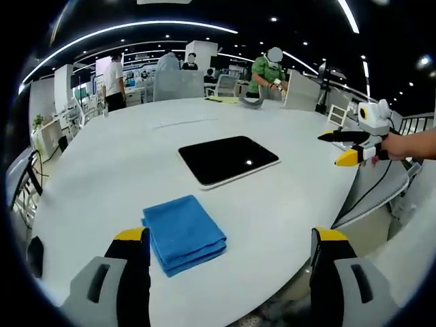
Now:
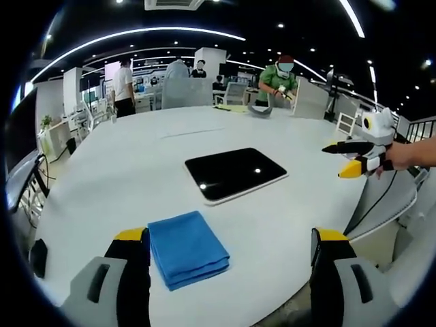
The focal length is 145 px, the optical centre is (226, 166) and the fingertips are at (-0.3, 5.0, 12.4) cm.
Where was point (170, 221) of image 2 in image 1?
[165, 205]
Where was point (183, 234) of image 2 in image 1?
[178, 218]
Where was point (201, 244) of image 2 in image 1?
[198, 226]
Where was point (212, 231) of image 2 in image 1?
[207, 214]
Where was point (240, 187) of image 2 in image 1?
[233, 172]
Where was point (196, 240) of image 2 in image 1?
[192, 223]
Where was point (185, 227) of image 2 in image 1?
[180, 211]
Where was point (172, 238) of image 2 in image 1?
[168, 222]
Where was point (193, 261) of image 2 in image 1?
[190, 245]
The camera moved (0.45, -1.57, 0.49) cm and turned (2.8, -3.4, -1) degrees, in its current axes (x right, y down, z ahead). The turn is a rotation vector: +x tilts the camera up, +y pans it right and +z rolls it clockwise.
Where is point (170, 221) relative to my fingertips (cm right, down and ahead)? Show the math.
In image 1: (165, 205)
Lens distortion: too large to triangulate
Depth by eye: about 19.7 cm
Right of the camera: about -8.5 cm
Down from the camera: about 8.3 cm
From the fingertips = (right, down, depth) - fingertips = (-8.5, 8.3, 19.7) - (-0.3, 5.0, 12.4) = (-8.2, 3.3, 7.3) cm
Between the fingers? no
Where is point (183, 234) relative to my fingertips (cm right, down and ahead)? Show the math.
In image 1: (178, 218)
Lens distortion: too large to triangulate
Depth by eye: about 18.3 cm
Right of the camera: about -6.1 cm
Down from the camera: about 9.7 cm
From the fingertips = (right, down, depth) - fingertips = (-6.1, 9.7, 18.3) - (-0.3, 5.0, 12.4) = (-5.8, 4.7, 5.9) cm
Between the fingers? no
